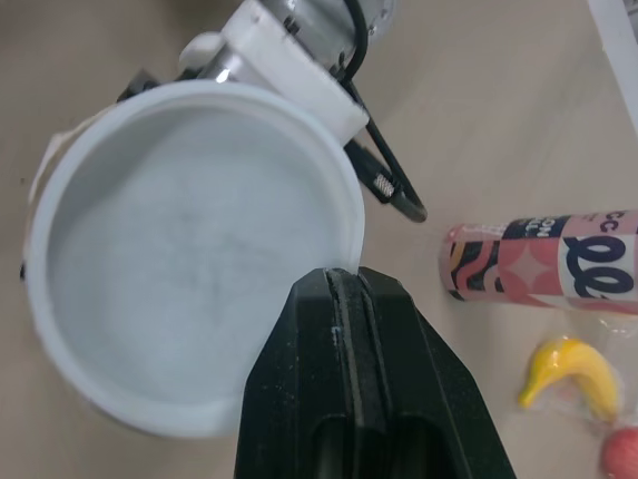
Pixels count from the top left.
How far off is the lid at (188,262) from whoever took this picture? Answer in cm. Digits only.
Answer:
10.1
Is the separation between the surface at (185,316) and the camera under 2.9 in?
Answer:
no
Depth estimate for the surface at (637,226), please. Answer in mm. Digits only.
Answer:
257
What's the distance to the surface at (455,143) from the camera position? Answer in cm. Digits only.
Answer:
36.3
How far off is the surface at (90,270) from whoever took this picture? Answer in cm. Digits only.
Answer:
8.7
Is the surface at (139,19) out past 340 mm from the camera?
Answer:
no
